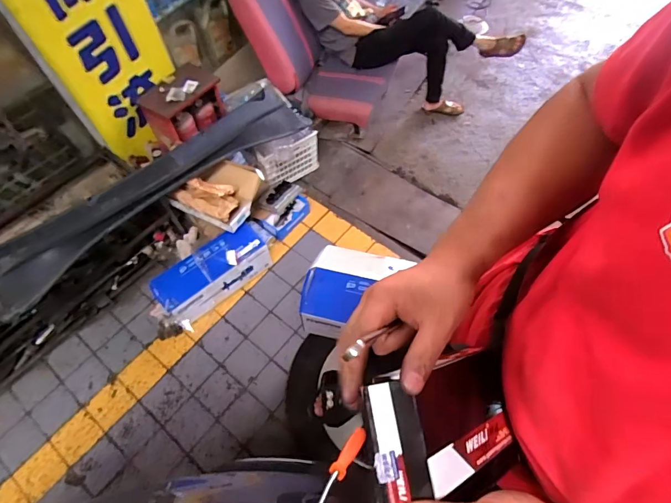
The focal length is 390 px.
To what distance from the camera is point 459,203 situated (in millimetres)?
2066

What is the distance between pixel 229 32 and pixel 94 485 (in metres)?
2.202

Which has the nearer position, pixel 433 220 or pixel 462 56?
pixel 433 220

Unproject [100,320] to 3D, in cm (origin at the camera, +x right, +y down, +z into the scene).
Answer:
(-104.9, 30.8, 173.6)

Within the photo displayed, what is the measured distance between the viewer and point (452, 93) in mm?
2414

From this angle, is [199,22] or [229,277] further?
[199,22]

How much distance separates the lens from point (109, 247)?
5.888ft

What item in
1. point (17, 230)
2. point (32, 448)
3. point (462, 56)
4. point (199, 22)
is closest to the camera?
point (32, 448)

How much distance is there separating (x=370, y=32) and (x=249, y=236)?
4.188ft

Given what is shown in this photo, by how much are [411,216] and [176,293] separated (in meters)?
1.195

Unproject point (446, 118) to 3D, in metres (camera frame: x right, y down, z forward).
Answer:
(0.670, -0.805, 2.336)

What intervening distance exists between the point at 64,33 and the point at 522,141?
5.607 feet

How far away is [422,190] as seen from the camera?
212.4cm

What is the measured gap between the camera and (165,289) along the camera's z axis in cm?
156.9

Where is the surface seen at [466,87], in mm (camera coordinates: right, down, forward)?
(832, -1045, 2471)

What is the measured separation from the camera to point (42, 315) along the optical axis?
1651mm

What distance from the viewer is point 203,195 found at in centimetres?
159.7

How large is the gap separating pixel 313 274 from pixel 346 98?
120.1 centimetres

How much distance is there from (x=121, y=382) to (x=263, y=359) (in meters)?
0.583

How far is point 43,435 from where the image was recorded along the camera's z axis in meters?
1.507

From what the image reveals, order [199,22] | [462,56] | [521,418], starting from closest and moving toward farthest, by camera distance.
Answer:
[521,418] < [199,22] < [462,56]

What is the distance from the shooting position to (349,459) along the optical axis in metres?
0.549

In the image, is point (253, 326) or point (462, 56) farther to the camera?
point (462, 56)
